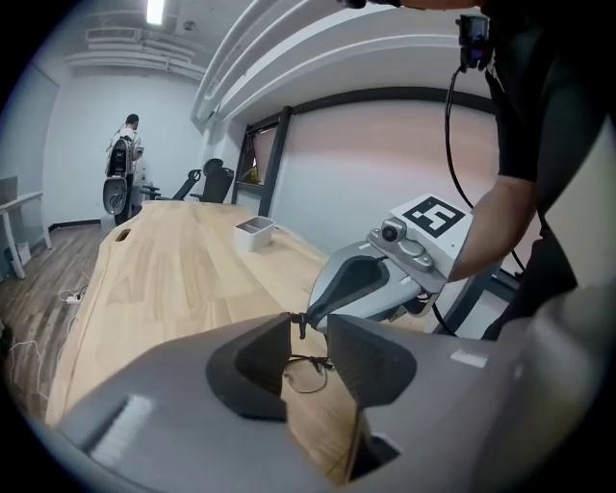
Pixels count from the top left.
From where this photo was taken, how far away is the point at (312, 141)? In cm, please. 112.8
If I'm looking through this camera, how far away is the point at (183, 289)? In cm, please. 22.2
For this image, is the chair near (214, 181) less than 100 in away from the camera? Yes
